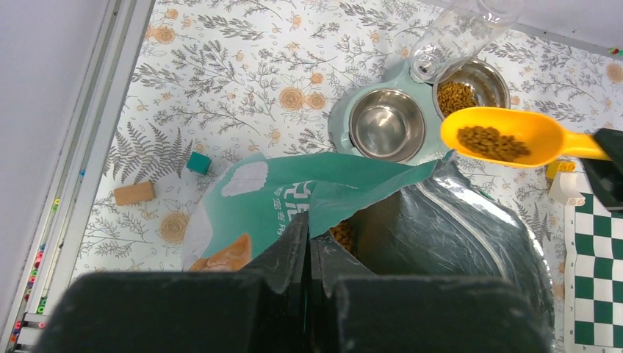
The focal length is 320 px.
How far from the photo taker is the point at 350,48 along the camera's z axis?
1.765ft

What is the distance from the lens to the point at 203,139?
48.2 centimetres

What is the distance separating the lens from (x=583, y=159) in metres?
0.340

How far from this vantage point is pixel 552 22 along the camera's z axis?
1.958 ft

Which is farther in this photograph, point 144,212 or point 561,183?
point 561,183

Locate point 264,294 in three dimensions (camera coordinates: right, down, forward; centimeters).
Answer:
(-0.6, 1.4, 3.9)

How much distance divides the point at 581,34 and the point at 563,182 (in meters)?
0.316

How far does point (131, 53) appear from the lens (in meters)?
0.488

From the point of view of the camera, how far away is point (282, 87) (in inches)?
20.14

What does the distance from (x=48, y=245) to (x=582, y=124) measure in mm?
916

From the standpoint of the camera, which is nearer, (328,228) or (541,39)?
(328,228)

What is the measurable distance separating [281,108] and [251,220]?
362 mm

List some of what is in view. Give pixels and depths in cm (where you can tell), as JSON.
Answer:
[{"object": "empty steel bowl", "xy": [386, 125], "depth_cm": 50.7}, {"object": "bag", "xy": [455, 228]}]

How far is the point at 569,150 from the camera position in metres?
0.317

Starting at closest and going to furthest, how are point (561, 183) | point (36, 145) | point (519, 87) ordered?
point (36, 145)
point (561, 183)
point (519, 87)

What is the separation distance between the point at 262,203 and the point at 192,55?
0.419 m

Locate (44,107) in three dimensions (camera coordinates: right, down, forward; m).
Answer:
(-0.378, -0.101, 0.439)

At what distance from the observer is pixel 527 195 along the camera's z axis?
55.1 cm
